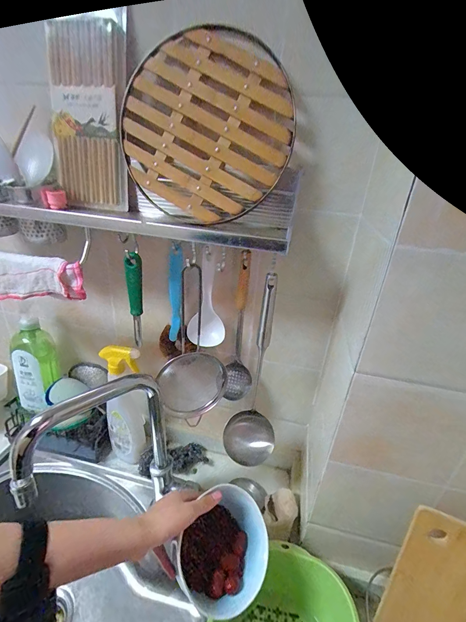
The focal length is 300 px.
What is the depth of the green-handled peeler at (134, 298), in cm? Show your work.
Edge pixels: (131, 250), (138, 347)
Real size across the view ≈ 16.0 cm
Size in the image = √((138 − 131)² + (347 − 250)²) = 97 px
Depth = focal length × real size ÷ size in the image = 300 × 16.0 ÷ 97 = 49.5 cm
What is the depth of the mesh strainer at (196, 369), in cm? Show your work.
Edge pixels: (200, 270), (166, 412)
Real size across the view ≈ 26.4 cm
Size in the image = √((200 − 166)² + (412 − 270)²) = 146 px
Depth = focal length × real size ÷ size in the image = 300 × 26.4 ÷ 146 = 54.2 cm
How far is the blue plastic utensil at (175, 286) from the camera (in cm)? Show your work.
Edge pixels: (176, 243), (173, 342)
Real size across the view ≈ 18.1 cm
Size in the image = √((176 − 173)² + (342 − 243)²) = 99 px
Depth = focal length × real size ÷ size in the image = 300 × 18.1 ÷ 99 = 54.8 cm
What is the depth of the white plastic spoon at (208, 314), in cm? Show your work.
Edge pixels: (206, 246), (206, 347)
Real size across the view ≈ 18.3 cm
Size in the image = 347 − 246 = 101 px
Depth = focal length × real size ÷ size in the image = 300 × 18.3 ÷ 101 = 54.4 cm
